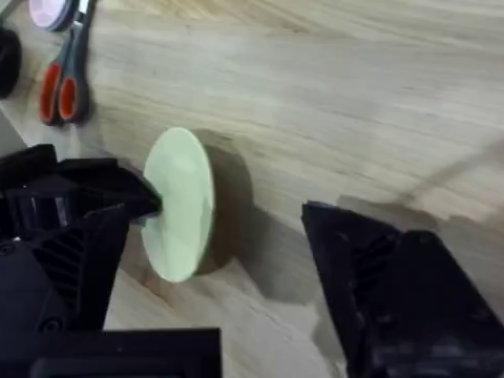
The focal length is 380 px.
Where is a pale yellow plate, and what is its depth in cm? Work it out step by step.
Position in the image: (179, 172)
Edges: (176, 282), (181, 128)
Size in the image = sqrt((181 - 176)^2 + (282 - 128)^2) = 154 px
Physical size: about 11.0 cm
Depth = focal length * physical size / size in the image = 380 * 11.0 / 154 = 27.1 cm
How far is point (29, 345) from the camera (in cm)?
10.5
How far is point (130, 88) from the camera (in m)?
0.357
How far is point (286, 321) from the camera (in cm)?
25.2
